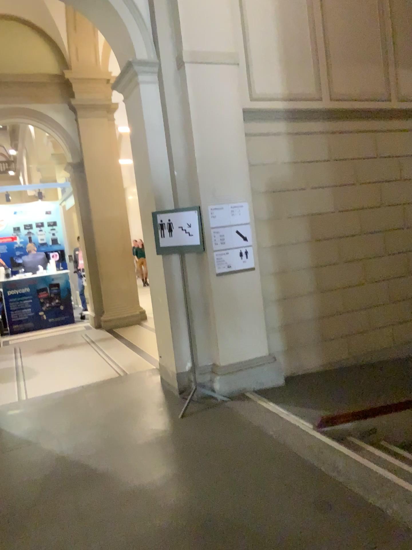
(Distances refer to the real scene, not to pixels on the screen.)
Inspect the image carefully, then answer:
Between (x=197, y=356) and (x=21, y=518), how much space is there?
2100 millimetres

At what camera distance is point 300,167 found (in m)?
4.88

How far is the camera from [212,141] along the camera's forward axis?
4.31 meters

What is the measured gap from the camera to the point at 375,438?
362cm

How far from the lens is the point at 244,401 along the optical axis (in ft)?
13.6

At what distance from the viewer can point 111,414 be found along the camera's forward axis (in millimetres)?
4234

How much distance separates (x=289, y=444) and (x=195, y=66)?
10.9 feet

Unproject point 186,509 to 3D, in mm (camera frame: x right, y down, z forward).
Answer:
(-116, 1351, 2629)

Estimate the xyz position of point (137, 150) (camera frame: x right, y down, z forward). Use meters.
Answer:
(-0.69, -1.22, 4.53)

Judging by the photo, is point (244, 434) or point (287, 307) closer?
point (244, 434)

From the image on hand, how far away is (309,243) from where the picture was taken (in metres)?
4.89

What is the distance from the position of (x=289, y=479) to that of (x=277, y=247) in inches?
99.6

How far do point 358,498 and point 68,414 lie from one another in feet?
9.23

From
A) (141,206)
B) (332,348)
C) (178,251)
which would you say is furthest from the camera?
(332,348)

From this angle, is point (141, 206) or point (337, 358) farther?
point (337, 358)

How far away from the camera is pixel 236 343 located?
4469mm

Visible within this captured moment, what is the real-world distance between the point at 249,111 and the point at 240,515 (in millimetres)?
3642

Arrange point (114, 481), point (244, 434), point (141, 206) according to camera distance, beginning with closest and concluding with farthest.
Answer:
point (114, 481)
point (244, 434)
point (141, 206)

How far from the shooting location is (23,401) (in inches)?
191

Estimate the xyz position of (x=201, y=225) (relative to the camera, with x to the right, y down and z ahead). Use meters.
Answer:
(-0.05, -0.45, 4.27)

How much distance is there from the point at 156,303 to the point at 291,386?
1.60 metres

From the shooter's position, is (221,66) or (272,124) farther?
(272,124)

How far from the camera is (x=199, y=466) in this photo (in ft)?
10.2
